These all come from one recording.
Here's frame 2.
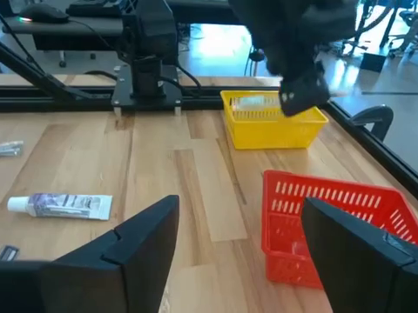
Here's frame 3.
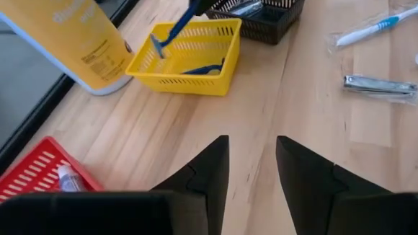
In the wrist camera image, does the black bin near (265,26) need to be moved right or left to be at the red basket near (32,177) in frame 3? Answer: left
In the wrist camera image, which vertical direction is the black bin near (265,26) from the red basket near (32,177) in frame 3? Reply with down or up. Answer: up
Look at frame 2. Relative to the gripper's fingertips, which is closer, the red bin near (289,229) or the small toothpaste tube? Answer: the red bin
